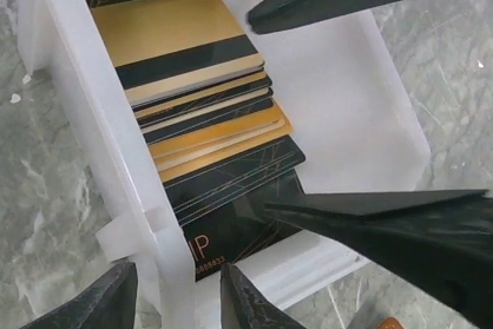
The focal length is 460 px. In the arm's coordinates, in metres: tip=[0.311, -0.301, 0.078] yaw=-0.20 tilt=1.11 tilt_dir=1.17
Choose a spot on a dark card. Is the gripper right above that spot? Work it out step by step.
Dark card: at (235, 230)
Spot straight below the gripper: (199, 279)
Error right in the picture ≈ 0.039 m
Error up in the picture ≈ 0.028 m
Picture right, in the arm's axes = (cos(yaw), sin(yaw)) = (cos(-0.20), sin(-0.20)) = (0.980, -0.199)
Picture up, in the arm's axes = (-sin(yaw), cos(yaw)) = (0.199, 0.980)
Move = error right × picture right + error up × picture up = 0.039 × (0.980, -0.199) + 0.028 × (0.199, 0.980) = (0.044, 0.020) m
Target = tip + move = (0.311, -0.301) + (0.044, 0.020) = (0.355, -0.281) m
Distance to move = √(0.044² + 0.020²) = 0.048 m
Lined up (within 0.02 m)? 0.048 ≥ 0.02, so no
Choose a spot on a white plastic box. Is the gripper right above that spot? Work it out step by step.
White plastic box: at (336, 85)
Spot straight below the gripper: (199, 279)
Error right in the picture ≈ 0.068 m
Error up in the picture ≈ 0.086 m
Picture right, in the arm's axes = (cos(yaw), sin(yaw)) = (cos(-0.20), sin(-0.20)) = (0.980, -0.199)
Picture up, in the arm's axes = (-sin(yaw), cos(yaw)) = (0.199, 0.980)
Move = error right × picture right + error up × picture up = 0.068 × (0.980, -0.199) + 0.086 × (0.199, 0.980) = (0.084, 0.071) m
Target = tip + move = (0.311, -0.301) + (0.084, 0.071) = (0.395, -0.230) m
Distance to move = √(0.084² + 0.071²) = 0.110 m
Lined up (within 0.02 m)? 0.110 ≥ 0.02, so no
